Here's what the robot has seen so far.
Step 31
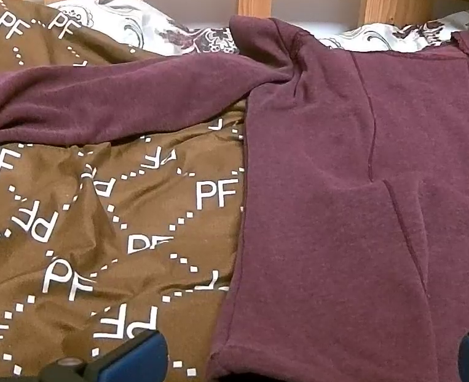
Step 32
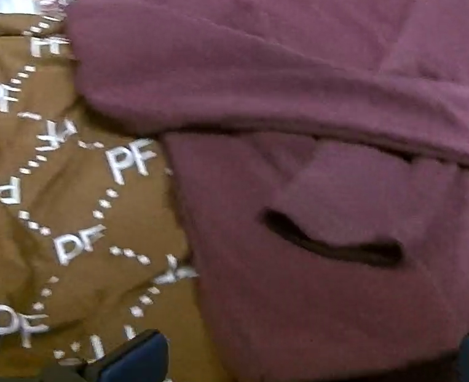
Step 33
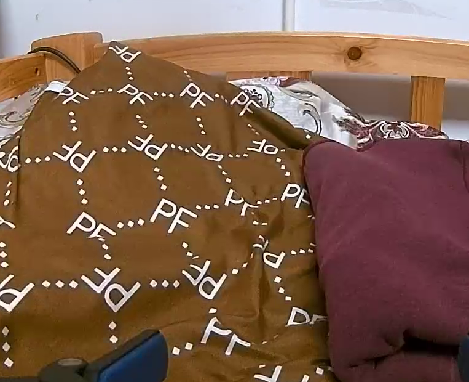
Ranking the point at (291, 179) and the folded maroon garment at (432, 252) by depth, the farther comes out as the point at (291, 179).
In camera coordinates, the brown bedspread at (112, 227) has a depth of 0.344 m.
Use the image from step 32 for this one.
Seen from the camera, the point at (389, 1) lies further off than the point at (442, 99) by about 0.107 m.
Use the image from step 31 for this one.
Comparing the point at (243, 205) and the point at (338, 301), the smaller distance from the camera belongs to the point at (338, 301).
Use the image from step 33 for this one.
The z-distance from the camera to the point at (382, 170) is 0.371 m.
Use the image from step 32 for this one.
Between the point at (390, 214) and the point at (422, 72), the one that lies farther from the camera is the point at (422, 72).
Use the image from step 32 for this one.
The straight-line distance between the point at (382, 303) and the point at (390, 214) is 0.065 m.
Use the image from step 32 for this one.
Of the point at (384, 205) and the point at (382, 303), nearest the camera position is the point at (382, 303).
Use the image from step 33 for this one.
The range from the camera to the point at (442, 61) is 0.552 m.
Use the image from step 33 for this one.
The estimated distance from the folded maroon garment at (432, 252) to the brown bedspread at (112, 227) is 0.231 m.
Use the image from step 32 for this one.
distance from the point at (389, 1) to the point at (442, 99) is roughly 0.162 m
